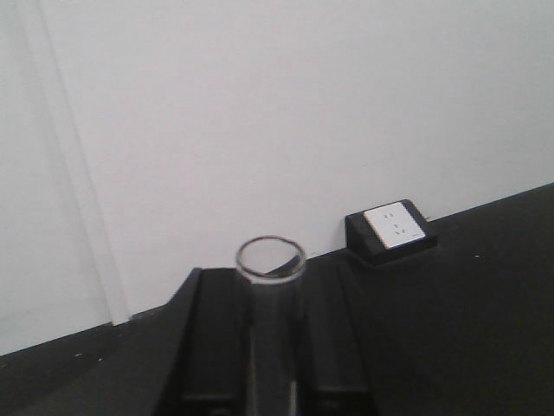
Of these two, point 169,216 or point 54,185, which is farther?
point 169,216

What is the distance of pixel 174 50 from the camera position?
2.033 ft

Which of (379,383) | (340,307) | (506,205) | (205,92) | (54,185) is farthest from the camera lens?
(506,205)

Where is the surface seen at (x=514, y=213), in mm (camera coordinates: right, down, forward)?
(513, 49, 894)

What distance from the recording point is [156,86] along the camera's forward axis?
2.043 ft

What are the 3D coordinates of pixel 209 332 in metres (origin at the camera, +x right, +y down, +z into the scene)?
(-0.013, 0.031, 0.094)

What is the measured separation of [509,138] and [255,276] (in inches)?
39.17

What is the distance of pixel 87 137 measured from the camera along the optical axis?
23.80 inches

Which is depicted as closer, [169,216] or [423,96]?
[169,216]

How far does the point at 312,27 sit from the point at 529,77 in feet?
1.714

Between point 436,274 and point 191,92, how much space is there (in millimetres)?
499

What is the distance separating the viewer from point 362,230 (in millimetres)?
794

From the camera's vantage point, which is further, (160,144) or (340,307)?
(160,144)

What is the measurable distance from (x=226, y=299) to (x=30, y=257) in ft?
2.030

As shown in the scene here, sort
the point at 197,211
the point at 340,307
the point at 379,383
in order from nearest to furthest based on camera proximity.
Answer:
the point at 379,383 → the point at 340,307 → the point at 197,211

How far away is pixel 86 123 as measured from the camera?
23.57 inches

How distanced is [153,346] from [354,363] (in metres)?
0.039

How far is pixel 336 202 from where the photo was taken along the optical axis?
80.3 cm

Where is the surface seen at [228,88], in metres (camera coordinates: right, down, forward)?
(-0.062, -0.157, 0.664)

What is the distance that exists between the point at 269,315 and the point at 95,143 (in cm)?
57.8

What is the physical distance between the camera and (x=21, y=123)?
0.568 metres

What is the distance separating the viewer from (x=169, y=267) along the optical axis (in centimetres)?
71.0

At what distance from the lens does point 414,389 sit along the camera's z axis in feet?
0.240
